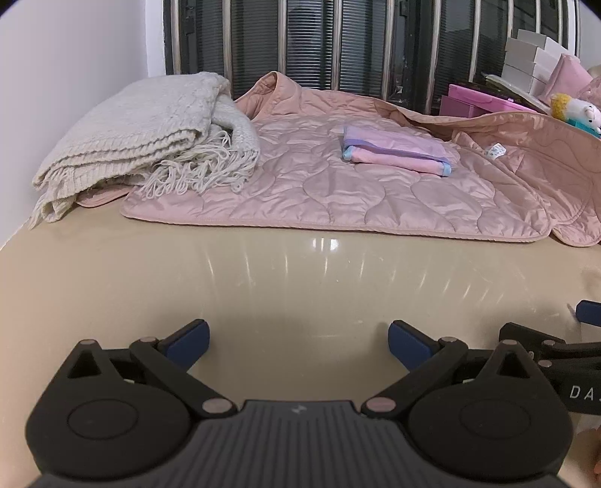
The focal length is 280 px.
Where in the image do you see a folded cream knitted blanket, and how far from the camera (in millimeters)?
(143,128), 274 millimeters

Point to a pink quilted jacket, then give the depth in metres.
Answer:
(338, 188), 0.286 metres

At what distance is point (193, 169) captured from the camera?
0.286m

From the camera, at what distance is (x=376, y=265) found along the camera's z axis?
20.6cm

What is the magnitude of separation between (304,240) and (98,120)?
0.344m

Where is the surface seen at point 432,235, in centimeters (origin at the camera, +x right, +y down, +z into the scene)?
(12.0, -1.8, 23.3)

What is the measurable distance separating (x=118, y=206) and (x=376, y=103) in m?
0.619

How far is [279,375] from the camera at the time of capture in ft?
0.448

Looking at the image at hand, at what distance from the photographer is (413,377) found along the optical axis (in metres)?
0.070

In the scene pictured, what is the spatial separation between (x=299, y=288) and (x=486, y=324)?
0.133 metres

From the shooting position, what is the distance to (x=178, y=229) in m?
0.243

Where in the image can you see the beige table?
[301,285]

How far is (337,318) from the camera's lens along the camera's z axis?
0.167 metres

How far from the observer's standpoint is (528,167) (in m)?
0.366

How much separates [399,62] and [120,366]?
0.875 metres

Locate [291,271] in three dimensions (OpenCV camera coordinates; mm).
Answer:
(-6, 11, 201)

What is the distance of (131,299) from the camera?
17.5 centimetres

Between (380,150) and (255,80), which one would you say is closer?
(380,150)

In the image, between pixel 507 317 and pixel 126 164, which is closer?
pixel 507 317

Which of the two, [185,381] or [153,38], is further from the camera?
[153,38]
